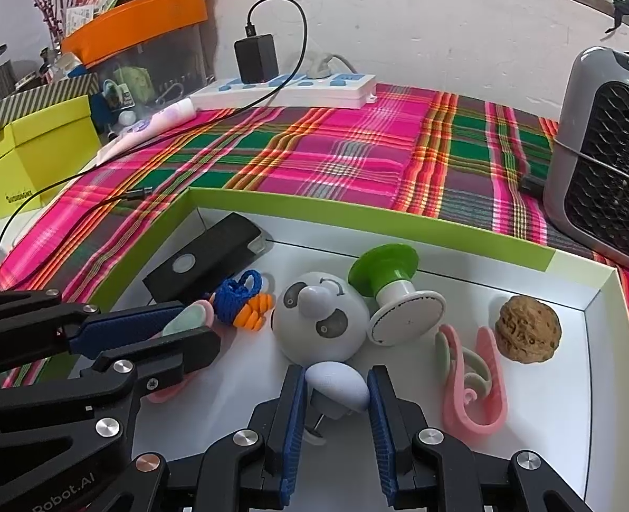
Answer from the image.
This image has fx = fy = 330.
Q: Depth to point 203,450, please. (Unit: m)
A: Close to 0.110 meters.
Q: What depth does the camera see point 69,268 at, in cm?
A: Approximately 21.0 centimeters.
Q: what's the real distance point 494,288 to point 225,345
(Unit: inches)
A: Approximately 5.4 inches.
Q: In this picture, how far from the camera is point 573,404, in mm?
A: Point 573,404 sits about 98 millimeters away.
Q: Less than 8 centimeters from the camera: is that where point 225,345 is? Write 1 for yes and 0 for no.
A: 0
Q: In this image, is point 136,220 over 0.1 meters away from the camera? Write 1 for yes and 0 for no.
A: 1
